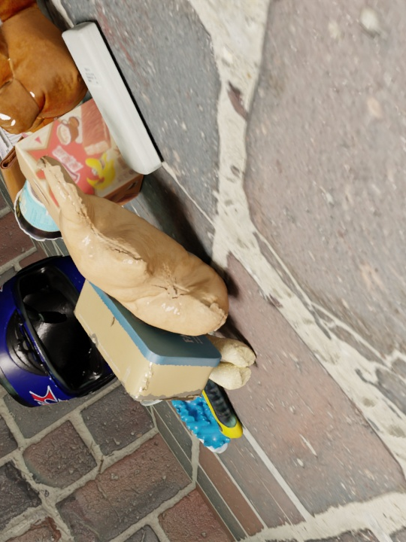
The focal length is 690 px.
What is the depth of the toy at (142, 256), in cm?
61.5
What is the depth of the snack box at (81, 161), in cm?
70.1
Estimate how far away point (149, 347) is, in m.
0.67
